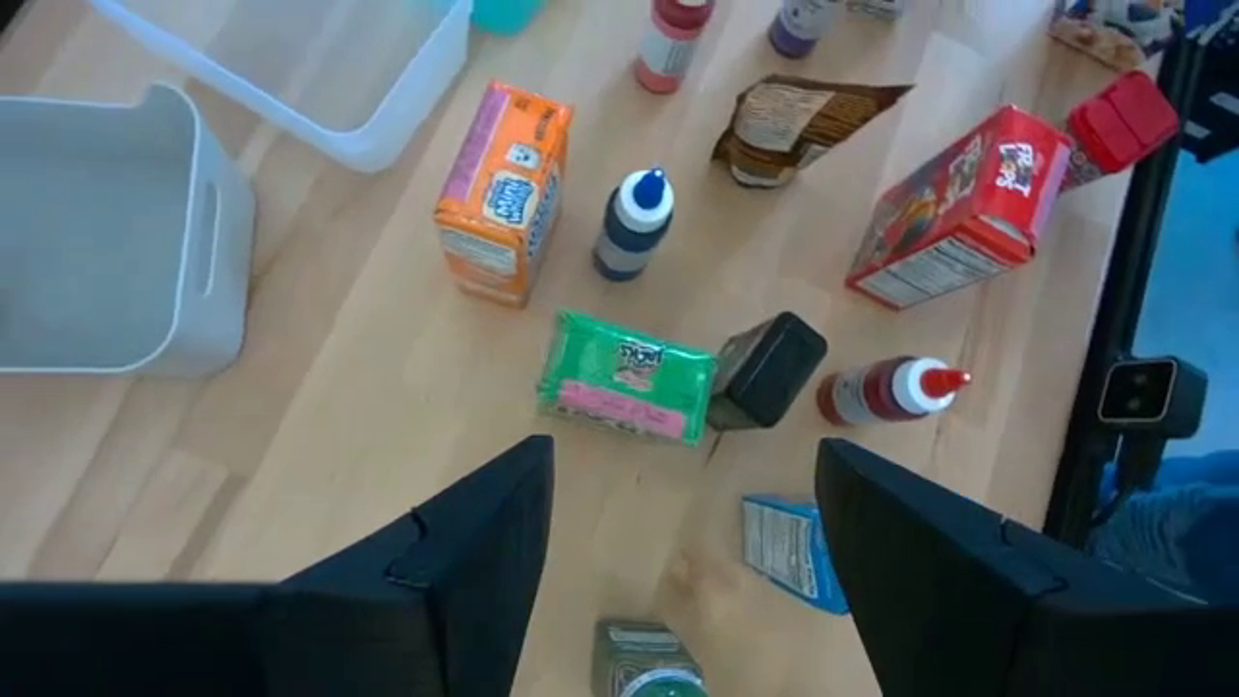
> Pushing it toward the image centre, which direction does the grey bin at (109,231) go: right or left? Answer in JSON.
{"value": "right"}
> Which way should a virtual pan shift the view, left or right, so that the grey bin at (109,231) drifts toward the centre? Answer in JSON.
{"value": "left"}
